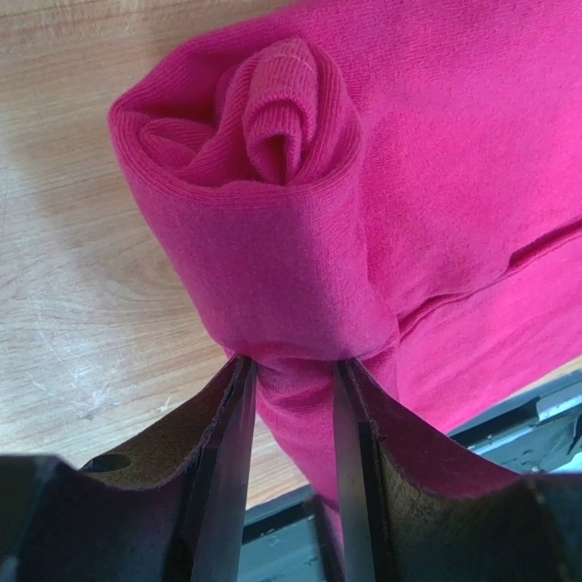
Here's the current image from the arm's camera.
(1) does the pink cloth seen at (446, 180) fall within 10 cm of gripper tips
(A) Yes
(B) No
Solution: A
